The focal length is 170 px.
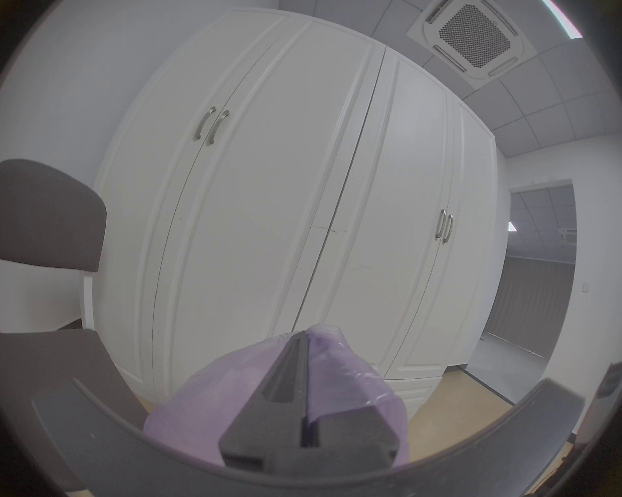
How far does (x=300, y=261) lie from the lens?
1.433 ft

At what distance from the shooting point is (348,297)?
1.536ft

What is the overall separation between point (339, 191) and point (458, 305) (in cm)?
67.7

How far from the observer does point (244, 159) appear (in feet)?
1.288

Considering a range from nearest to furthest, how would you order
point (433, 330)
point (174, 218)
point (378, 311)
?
point (174, 218) < point (378, 311) < point (433, 330)

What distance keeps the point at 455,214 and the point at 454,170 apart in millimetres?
174

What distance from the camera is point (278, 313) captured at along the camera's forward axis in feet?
1.431

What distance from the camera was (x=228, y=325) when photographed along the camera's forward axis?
16.31 inches

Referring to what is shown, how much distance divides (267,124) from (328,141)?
0.572 feet

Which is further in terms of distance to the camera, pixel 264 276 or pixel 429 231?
pixel 429 231

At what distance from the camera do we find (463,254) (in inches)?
21.72

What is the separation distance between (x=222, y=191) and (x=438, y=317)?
0.840 metres

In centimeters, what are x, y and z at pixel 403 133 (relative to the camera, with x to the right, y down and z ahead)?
(30.8, -38.3, 46.7)

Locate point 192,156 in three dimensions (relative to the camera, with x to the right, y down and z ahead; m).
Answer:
(-0.313, -0.244, 0.366)

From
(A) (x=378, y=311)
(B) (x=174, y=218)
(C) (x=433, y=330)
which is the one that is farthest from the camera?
(C) (x=433, y=330)

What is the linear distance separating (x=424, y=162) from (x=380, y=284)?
17.34 inches

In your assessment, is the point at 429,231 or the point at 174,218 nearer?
the point at 174,218

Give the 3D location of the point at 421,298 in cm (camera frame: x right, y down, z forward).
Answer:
(37.9, 17.1, 52.1)

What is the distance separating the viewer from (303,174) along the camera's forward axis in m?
0.422

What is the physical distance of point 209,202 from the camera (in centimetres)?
38.5

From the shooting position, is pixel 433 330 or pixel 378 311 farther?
pixel 433 330

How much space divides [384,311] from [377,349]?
14.3cm

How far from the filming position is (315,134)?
42.0cm
